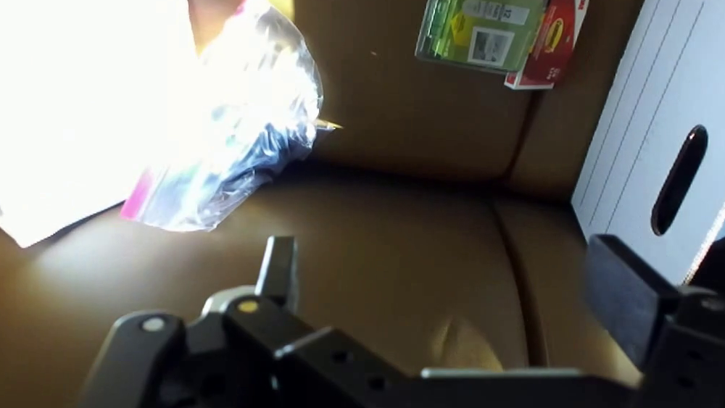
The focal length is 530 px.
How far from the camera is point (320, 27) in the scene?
1.888 ft

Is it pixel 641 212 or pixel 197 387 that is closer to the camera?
pixel 197 387

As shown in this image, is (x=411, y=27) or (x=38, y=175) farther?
(x=411, y=27)

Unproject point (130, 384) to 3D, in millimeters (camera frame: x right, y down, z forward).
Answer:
(-40, 31, 89)

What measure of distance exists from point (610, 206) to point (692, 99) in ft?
0.516

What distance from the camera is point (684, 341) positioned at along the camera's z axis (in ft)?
0.326

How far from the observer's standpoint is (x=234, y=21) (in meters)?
0.554

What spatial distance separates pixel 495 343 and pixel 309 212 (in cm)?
24.4

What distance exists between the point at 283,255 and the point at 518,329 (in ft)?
1.494

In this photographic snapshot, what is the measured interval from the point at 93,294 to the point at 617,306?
45.5 cm

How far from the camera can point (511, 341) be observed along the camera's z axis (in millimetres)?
529

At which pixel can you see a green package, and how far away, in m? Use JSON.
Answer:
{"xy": [486, 23], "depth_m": 0.560}

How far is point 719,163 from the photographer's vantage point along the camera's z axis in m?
0.409

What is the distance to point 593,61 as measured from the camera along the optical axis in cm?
61.4

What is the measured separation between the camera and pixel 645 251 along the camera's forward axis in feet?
1.634

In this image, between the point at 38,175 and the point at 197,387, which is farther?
the point at 38,175

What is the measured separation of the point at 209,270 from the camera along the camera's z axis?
0.507m

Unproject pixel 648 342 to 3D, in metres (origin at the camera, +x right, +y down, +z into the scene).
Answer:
(0.069, 0.034, 0.132)
